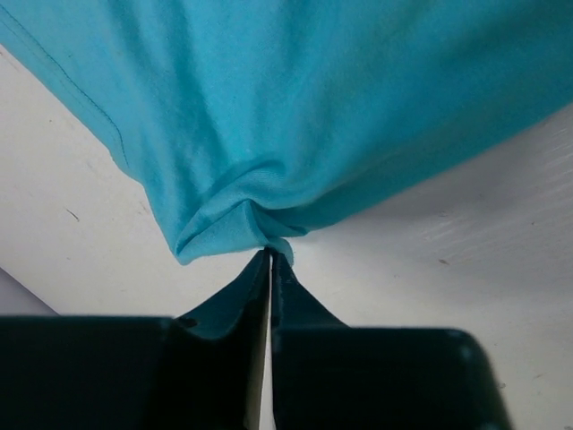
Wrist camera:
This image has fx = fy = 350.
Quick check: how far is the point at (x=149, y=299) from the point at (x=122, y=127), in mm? About 160 mm
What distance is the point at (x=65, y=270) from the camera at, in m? About 0.318 m
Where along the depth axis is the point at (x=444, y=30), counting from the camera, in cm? About 9.6 cm
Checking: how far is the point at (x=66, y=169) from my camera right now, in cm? About 21.9 cm
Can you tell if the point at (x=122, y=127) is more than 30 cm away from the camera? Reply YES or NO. NO
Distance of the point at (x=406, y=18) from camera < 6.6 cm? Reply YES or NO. NO
